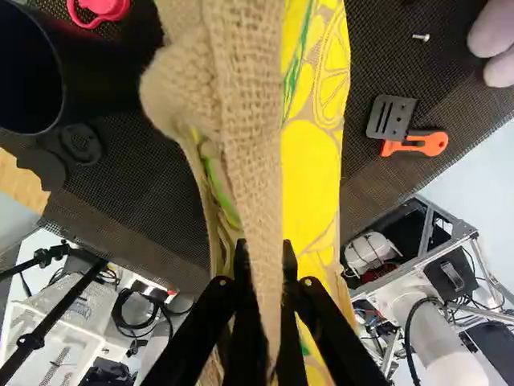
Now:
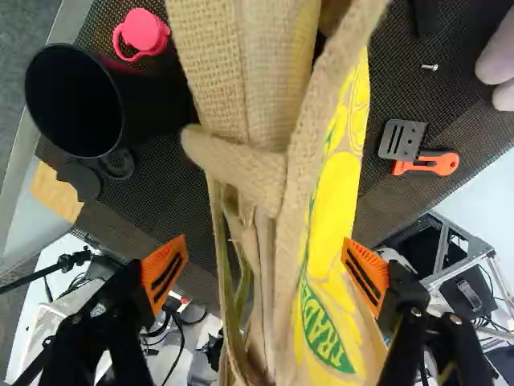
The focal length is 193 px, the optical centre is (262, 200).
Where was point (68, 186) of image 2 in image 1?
[30, 173]
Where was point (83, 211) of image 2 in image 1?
[51, 202]
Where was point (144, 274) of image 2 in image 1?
moved
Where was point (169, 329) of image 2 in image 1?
[157, 320]
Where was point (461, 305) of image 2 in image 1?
[444, 285]
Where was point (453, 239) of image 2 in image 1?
[437, 222]
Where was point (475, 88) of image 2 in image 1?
[467, 62]
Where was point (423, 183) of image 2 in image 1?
[411, 165]
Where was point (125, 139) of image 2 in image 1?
[73, 110]
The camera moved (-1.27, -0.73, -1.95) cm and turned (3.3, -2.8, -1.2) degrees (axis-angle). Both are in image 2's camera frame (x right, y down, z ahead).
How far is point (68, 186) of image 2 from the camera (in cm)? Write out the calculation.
In image 1: (30, 173)
Lens distortion: too large to triangulate
Depth: about 36.5 cm
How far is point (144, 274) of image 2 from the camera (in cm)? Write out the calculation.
In image 1: it moved, so can't triangulate
Depth: about 12.3 cm
